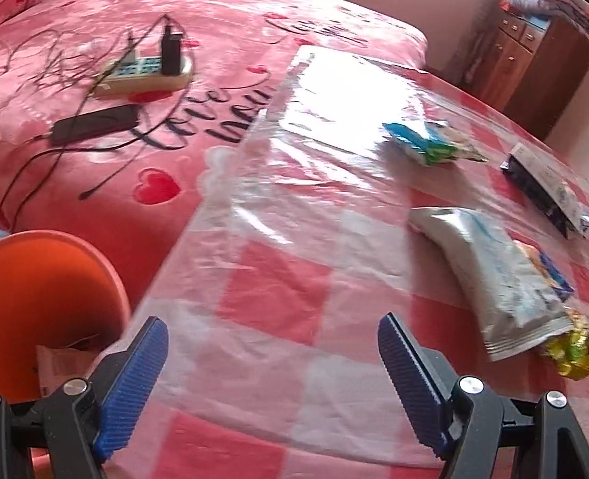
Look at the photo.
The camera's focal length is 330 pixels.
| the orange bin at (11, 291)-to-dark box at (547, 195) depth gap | 7.3 cm |
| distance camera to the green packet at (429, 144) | 27.8 cm |
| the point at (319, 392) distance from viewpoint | 15.6 cm |
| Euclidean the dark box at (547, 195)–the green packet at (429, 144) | 19.2 cm |
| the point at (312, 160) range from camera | 26.9 cm |
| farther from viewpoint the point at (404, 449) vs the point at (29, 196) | The point at (29, 196) |
